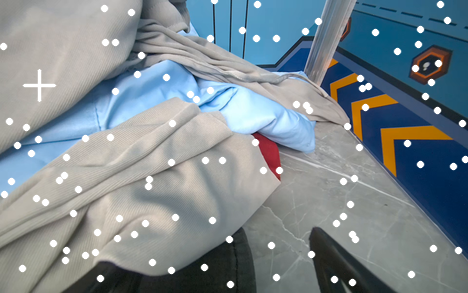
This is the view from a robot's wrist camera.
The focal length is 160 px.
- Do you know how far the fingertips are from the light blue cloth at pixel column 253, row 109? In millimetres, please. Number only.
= 119
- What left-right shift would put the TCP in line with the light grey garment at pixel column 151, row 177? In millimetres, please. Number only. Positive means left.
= 47
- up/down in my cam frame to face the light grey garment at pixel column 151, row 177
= up
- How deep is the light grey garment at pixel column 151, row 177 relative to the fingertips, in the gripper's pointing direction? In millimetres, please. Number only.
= 21
